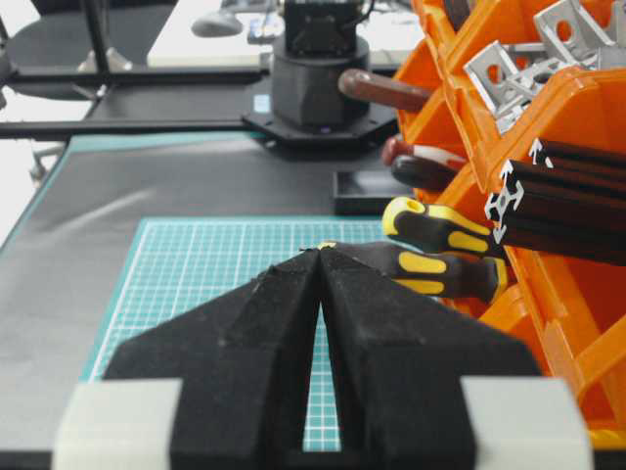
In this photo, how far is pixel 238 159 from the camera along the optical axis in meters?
0.691

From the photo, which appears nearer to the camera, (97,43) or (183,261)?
(183,261)

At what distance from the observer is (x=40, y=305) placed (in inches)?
20.56

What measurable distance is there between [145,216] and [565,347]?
19.81 inches

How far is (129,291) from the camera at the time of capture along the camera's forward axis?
0.535 meters

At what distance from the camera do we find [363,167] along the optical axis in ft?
2.227

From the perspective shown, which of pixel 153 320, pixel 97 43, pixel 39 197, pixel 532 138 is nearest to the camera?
pixel 532 138

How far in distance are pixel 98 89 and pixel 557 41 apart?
2.300 ft

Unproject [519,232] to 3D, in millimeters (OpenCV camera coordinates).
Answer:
(63, -4, 190)

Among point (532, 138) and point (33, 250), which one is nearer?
point (532, 138)

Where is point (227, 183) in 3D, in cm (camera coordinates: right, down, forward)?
(-8.4, -6.3, 65.5)

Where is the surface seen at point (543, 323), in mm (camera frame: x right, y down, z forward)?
(69, 23, 186)

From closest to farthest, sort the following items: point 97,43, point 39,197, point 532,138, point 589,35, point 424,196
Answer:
point 532,138, point 589,35, point 424,196, point 39,197, point 97,43

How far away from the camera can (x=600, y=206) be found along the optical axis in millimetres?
184

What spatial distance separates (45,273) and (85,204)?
0.101 m

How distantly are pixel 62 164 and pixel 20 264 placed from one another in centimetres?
16.7

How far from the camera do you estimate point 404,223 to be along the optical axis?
0.335 metres

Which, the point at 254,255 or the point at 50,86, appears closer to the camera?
the point at 254,255

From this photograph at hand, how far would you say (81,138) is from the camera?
729mm

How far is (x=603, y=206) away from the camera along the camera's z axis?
0.184 m

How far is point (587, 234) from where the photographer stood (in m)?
0.191

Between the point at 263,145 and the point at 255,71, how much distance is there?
0.598ft

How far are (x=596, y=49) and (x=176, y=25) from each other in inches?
32.74
